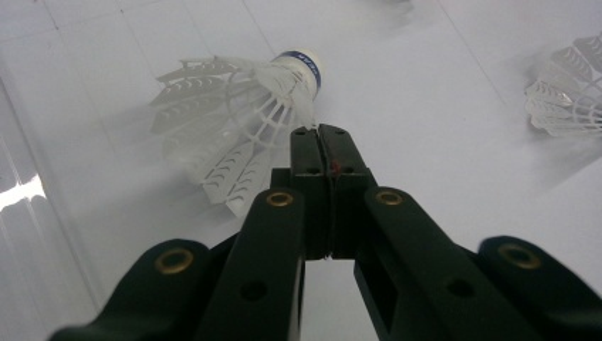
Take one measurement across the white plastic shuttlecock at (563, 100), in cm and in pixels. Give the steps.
Actual size ~ 5.3 cm
Opposite edges: (563, 49), (563, 135)
Apparent size = 135 - 49 = 86 px
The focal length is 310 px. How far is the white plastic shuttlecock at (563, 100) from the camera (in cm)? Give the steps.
Distance = focal length * actual size / apparent size = 310 * 5.3 / 86 = 19.1 cm
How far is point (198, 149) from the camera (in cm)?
14.2
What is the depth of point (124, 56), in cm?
15.1
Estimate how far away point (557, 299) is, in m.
0.05
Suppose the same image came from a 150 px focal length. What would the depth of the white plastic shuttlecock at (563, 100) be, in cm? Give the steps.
Distance = focal length * actual size / apparent size = 150 * 5.3 / 86 = 9.2 cm
